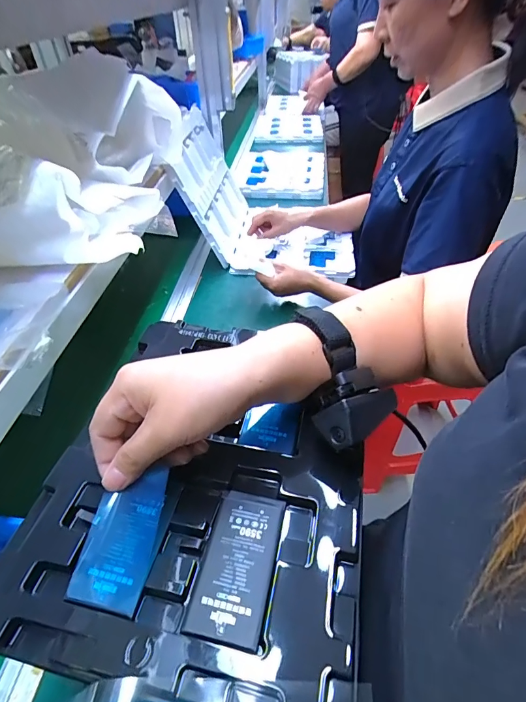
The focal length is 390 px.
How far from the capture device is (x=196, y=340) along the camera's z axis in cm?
38.1

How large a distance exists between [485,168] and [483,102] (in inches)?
4.46

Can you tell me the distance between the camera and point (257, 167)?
4.290ft

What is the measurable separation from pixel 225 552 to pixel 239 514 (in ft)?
0.087

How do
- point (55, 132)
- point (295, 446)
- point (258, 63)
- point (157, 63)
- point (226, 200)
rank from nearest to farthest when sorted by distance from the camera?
point (295, 446) < point (55, 132) < point (226, 200) < point (157, 63) < point (258, 63)

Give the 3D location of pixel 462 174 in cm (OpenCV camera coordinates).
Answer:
(29.7, -26.3, 57.4)

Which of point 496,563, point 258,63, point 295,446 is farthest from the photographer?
point 258,63

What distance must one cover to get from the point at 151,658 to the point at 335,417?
16.8cm

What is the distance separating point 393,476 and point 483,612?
1.203 m

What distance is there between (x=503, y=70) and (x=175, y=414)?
0.739 m

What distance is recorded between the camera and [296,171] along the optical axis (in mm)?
1318

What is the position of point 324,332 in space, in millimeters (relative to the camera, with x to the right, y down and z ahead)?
(44, -13, 279)

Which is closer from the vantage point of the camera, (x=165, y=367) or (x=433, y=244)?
(x=165, y=367)

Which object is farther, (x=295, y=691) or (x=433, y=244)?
(x=433, y=244)

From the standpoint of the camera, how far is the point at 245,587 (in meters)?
0.229

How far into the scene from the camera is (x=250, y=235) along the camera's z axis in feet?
3.065

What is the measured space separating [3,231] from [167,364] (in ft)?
1.015

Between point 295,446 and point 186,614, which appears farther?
point 295,446

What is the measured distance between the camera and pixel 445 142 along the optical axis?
0.606 metres

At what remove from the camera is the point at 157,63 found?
111.2 centimetres

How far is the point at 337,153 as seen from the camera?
7.932 feet

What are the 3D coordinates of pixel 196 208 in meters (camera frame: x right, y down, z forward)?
(-0.140, -0.299, 0.809)

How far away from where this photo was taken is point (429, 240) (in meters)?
0.620
